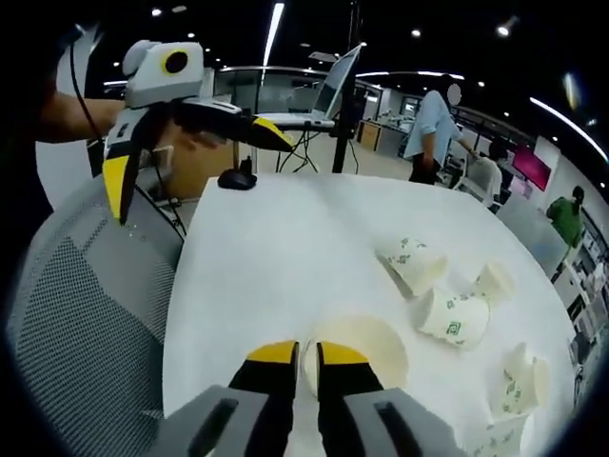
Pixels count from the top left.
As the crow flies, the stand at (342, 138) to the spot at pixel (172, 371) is twenty-eight inches.
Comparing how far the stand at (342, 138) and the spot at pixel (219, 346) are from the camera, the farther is the stand at (342, 138).
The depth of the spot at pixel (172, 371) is six inches.
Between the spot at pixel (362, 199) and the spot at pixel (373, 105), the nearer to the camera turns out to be the spot at pixel (362, 199).
